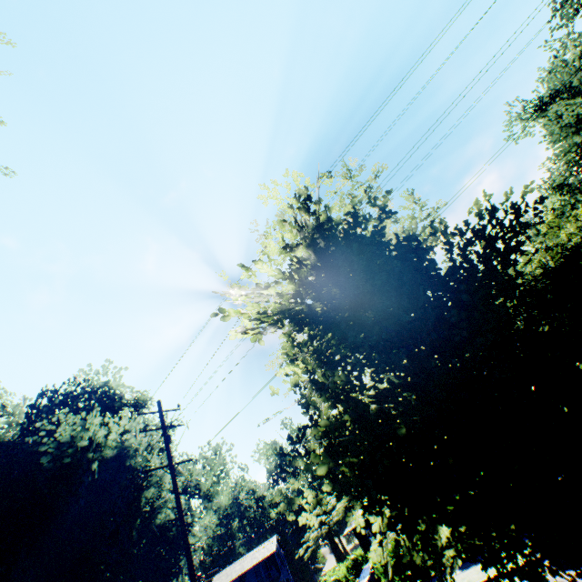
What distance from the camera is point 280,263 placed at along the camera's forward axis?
434 centimetres

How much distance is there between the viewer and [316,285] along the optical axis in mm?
4301

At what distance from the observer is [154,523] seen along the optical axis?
2092 centimetres

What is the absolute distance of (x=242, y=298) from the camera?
388cm

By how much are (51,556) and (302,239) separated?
26.2 m

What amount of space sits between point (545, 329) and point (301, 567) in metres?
102

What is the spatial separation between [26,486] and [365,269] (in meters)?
26.5

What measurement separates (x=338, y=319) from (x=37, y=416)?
29384 mm

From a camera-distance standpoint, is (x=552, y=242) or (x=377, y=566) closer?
(x=377, y=566)

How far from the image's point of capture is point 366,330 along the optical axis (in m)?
3.02

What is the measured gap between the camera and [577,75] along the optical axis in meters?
37.9

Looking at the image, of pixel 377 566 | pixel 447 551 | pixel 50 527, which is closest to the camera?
pixel 447 551

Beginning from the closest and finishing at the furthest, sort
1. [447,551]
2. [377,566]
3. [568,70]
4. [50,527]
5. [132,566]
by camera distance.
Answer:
[447,551] < [50,527] < [377,566] < [132,566] < [568,70]

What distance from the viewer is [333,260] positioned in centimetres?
411

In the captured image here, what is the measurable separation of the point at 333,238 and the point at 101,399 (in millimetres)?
34904

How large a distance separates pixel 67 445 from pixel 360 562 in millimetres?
40302

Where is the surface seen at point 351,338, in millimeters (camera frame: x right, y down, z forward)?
(598, 472, 2877)

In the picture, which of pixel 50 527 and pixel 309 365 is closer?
pixel 309 365

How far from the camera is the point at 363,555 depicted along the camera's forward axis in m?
39.2

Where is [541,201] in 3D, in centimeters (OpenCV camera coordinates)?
(258, -92, 299)

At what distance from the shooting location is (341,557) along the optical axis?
7794 centimetres

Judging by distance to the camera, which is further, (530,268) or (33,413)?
(530,268)

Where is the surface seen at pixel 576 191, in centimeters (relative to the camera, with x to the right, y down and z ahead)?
(5211, -1820, 5319)
